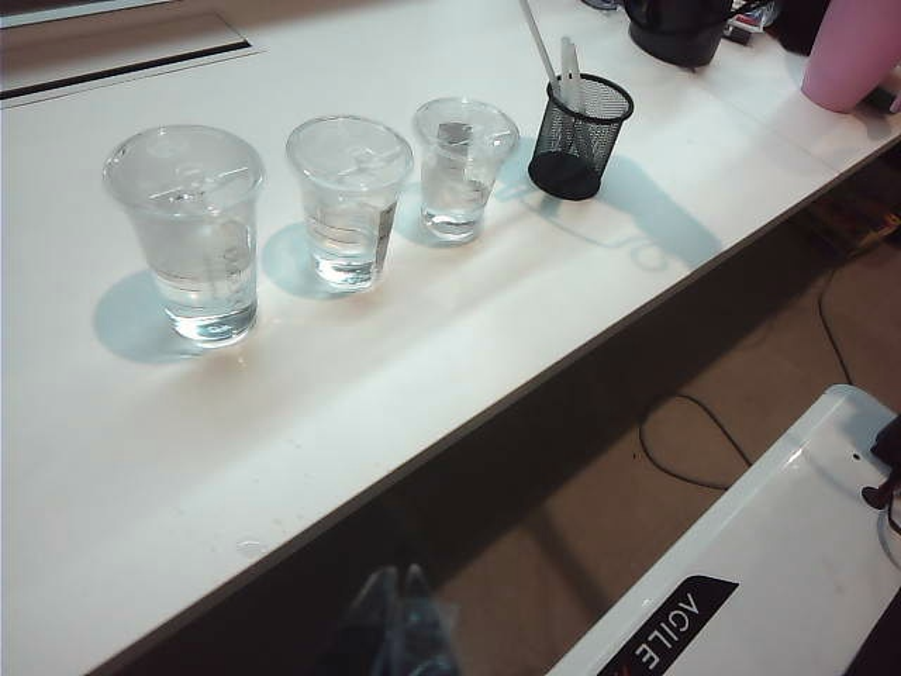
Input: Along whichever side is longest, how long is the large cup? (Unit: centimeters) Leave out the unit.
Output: 16
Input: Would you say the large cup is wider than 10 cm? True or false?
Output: false
